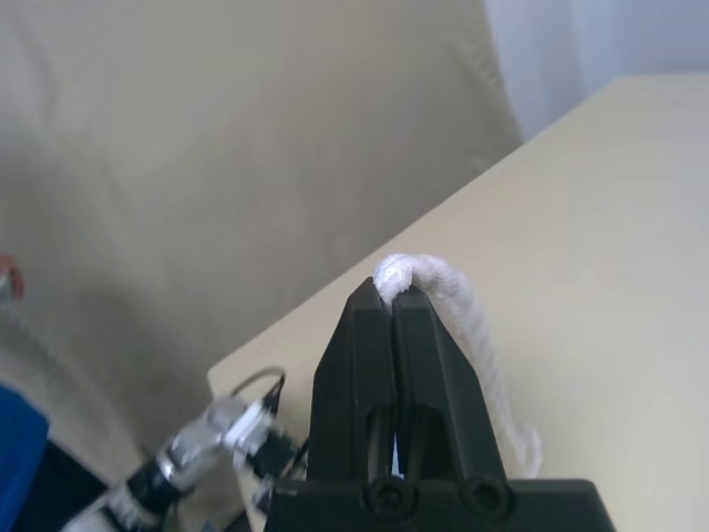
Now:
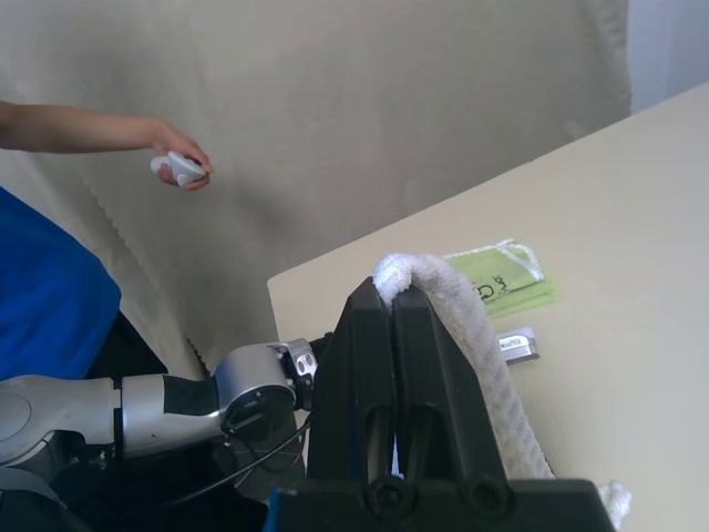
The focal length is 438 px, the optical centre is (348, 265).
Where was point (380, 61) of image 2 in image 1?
[284, 138]
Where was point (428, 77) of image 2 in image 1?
[332, 144]
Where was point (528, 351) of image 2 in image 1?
hidden
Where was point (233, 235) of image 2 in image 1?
[172, 330]
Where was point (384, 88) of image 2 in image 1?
[294, 161]
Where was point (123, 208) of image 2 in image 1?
[49, 328]
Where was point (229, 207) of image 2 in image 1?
[163, 303]
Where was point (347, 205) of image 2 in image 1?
[282, 277]
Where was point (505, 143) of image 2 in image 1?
[420, 189]
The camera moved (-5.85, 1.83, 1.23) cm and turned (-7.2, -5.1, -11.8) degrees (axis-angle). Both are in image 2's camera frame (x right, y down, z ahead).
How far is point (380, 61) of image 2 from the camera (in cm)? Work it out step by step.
In image 1: (284, 138)
Lens distortion: small
Without the rotation = (284, 138) rotated by (7.2, 5.1, 11.8) degrees = (355, 70)
Parallax in x = 355 − 380 = -25 px
Pixels from centre = 355 − 348 = 7 px
Depth = (focal length × move right − pixels from centre × move ahead) ÷ parallax = (438 × (-5.85) − 7 × 1.23) ÷ (-25) = (-2562.3 − 8.61) ÷ (-25) = -2570.91 ÷ (-25) = 102.8 cm
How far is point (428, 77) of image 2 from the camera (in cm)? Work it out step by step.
In image 1: (332, 144)
Lens distortion: small
Without the rotation = (332, 144) rotated by (7.2, 5.1, 11.8) degrees = (403, 85)
Parallax in x = 403 − 428 = -25 px
Pixels from centre = 403 − 348 = 55 px
Depth = (focal length × move right − pixels from centre × move ahead) ÷ parallax = (438 × (-5.85) − 55 × 1.23) ÷ (-25) = (-2562.3 − 67.65) ÷ (-25) = -2629.95 ÷ (-25) = 105.2 cm
